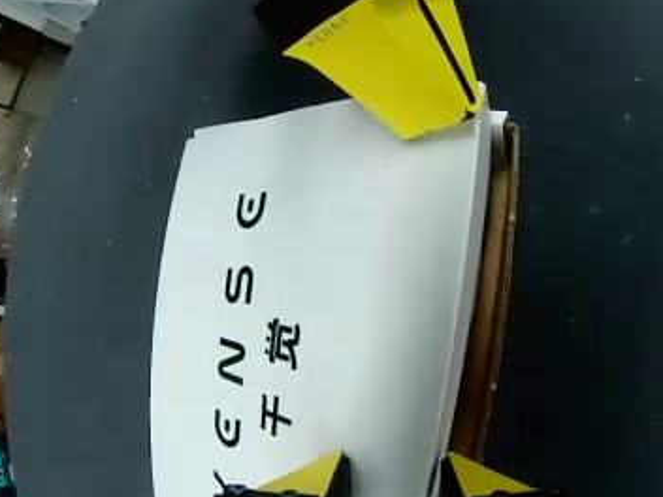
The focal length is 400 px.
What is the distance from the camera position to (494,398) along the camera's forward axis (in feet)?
0.442

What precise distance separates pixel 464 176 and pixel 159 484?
0.182 metres

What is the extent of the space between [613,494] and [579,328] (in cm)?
7.2

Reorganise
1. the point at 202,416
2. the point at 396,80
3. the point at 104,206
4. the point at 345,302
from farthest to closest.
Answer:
the point at 104,206
the point at 202,416
the point at 345,302
the point at 396,80

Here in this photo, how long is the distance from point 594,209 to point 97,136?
1.235ft

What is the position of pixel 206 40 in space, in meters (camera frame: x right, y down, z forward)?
(-0.097, -0.156, 0.257)

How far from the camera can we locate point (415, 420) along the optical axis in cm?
8.9

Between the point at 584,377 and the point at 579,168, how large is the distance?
0.083 metres

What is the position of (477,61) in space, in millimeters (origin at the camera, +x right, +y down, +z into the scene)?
(63, -89, 161)

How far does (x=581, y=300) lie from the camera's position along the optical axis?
12.7 cm

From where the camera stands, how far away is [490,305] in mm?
110

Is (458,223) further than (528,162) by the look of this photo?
No

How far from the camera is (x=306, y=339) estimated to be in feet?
0.367

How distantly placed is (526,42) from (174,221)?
0.178 metres

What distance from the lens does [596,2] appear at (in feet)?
0.457

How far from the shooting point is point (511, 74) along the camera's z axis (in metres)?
0.153

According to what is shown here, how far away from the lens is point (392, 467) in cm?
8.9

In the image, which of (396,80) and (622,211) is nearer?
(396,80)

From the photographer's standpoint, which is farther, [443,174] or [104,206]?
[104,206]

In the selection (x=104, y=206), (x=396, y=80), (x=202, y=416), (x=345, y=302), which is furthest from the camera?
(x=104, y=206)

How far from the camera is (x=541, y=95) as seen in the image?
146 mm

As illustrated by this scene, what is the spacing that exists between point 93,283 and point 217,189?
0.627 ft

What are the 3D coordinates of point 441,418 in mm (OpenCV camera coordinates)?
(26, 40, 85)
